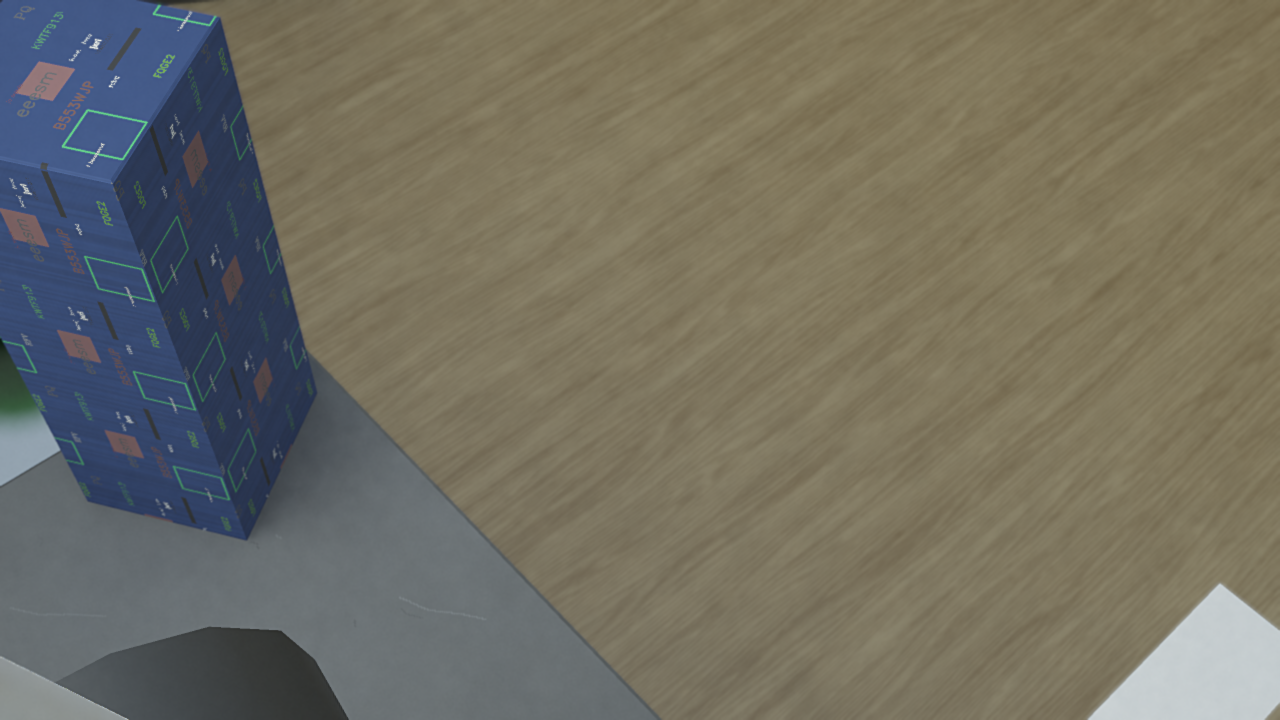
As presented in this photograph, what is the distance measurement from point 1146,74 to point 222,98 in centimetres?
181.2

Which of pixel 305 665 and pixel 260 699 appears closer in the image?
pixel 260 699

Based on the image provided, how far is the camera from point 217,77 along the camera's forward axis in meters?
0.447

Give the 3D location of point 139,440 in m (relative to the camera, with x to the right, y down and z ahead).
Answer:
(-0.174, 0.028, 0.513)

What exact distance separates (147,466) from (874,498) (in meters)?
1.179

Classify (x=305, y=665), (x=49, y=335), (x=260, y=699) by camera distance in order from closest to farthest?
(x=260, y=699) < (x=305, y=665) < (x=49, y=335)

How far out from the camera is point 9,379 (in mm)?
596

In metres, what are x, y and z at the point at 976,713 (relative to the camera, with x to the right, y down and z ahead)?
(0.335, 0.352, 1.473)

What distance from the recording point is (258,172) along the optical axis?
492mm

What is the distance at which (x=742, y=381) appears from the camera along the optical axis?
1708 mm

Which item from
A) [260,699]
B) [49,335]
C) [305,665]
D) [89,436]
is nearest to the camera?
[260,699]

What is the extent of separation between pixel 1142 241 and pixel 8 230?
5.388 feet

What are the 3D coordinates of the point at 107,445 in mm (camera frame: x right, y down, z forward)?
(-188, 30, 523)

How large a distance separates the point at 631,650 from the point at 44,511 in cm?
99.5

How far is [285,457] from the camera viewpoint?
0.577m

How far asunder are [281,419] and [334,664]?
9.7cm

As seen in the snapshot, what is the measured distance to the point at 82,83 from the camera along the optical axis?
16.58 inches

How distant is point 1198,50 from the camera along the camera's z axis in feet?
6.785

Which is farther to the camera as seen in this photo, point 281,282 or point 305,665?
point 281,282

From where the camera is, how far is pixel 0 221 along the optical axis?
428mm

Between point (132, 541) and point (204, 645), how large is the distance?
256 mm

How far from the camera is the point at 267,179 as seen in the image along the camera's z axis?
1876 millimetres
